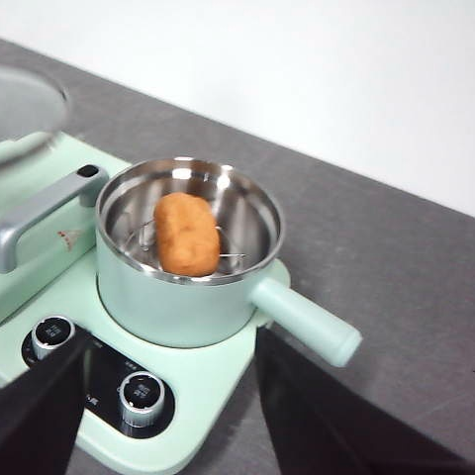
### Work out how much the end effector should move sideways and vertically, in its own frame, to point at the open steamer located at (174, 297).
Aligning the claw with the open steamer located at (174, 297) in the end effector's frame takes 0.001 m right and 0.091 m down.

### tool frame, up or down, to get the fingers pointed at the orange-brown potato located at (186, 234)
Shift down.

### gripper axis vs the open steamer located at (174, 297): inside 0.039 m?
no

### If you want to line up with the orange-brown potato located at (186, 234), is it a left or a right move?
From what I can see, right.

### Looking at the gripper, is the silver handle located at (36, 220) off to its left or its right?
Pretty sure it's left.

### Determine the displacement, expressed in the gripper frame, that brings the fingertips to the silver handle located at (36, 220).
You'd move 0.112 m left, 0.049 m down and 0.243 m forward.

